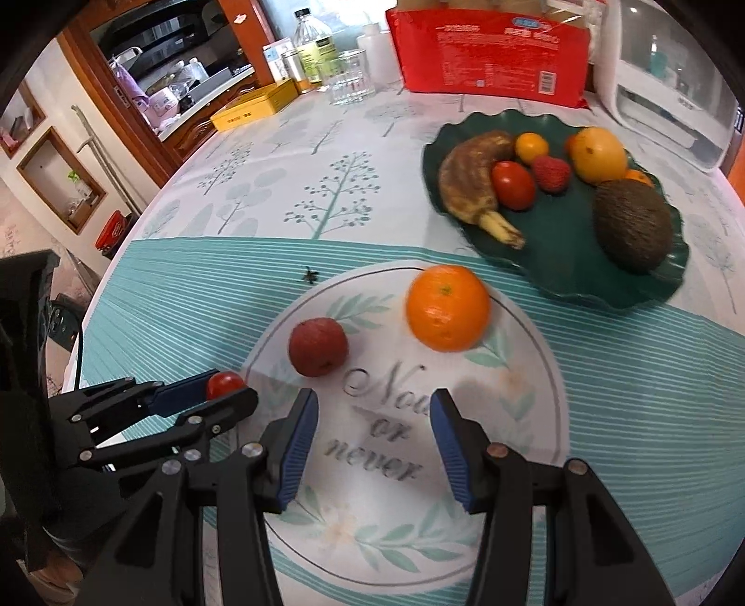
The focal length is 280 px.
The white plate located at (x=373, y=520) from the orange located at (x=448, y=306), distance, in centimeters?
About 11.7 cm.
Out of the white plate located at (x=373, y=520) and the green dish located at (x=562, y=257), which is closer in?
The white plate.
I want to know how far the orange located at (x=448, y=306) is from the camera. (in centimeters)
About 13.0 cm.
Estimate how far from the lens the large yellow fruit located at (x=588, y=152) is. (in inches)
About 5.8 in.
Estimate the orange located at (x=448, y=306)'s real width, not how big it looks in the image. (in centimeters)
About 4.3 cm.
